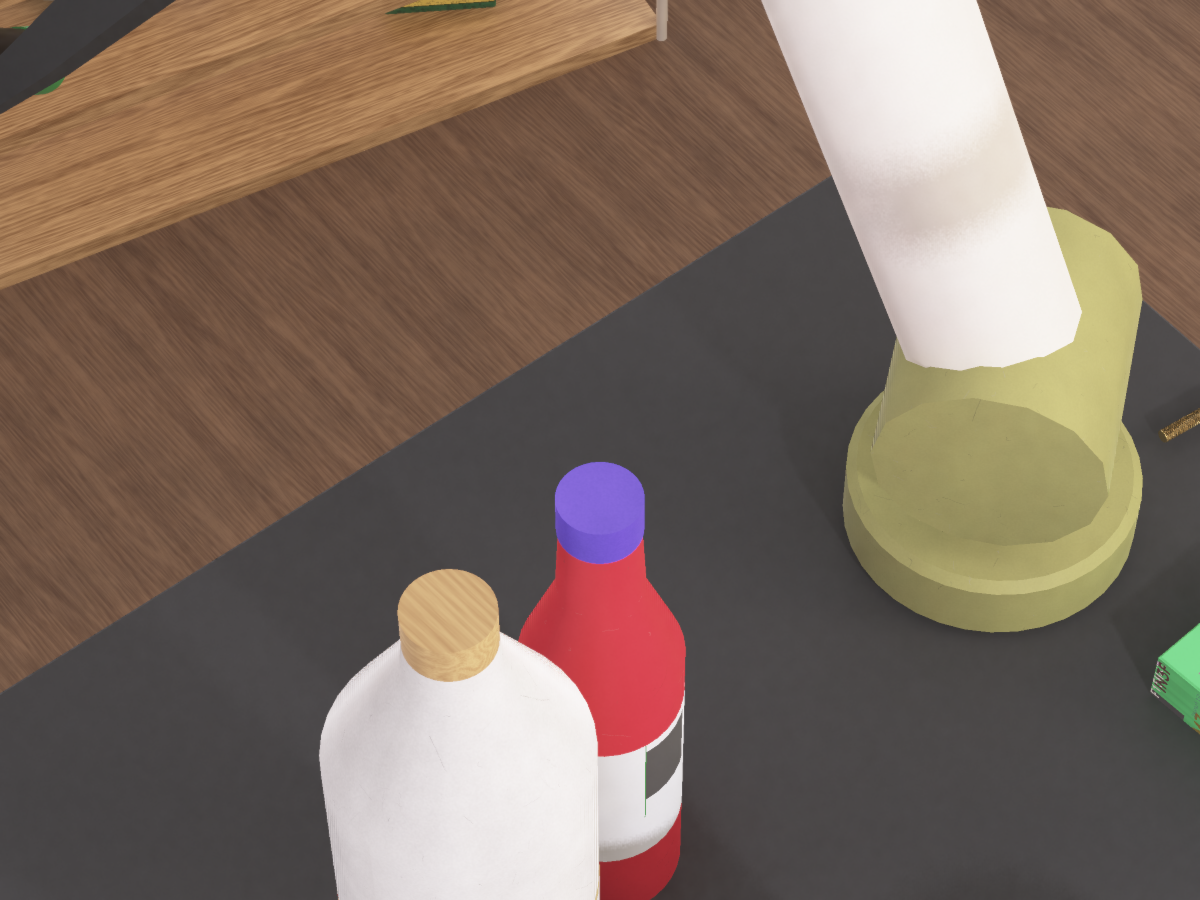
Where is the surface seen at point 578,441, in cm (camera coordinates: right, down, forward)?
(-0.9, -0.4, 142.4)

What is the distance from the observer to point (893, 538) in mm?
1350

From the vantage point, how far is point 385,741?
102.5 cm

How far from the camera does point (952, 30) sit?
1157 mm

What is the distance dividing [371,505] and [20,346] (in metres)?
1.092

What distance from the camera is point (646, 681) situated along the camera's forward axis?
1.175 meters

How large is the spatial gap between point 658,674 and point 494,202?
4.507 ft

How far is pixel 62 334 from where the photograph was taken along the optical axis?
2448 millimetres

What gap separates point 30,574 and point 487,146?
0.500m

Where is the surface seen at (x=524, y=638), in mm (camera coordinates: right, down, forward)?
(-27, 67, 1190)

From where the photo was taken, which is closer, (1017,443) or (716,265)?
(1017,443)

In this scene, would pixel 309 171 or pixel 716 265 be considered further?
pixel 309 171

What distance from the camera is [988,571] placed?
1340mm

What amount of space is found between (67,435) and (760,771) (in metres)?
1.164

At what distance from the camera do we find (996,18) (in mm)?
2632

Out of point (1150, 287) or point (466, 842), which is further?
point (1150, 287)

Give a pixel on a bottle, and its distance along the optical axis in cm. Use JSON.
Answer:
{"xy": [460, 762], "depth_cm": 101.9}

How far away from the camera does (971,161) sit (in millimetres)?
1193
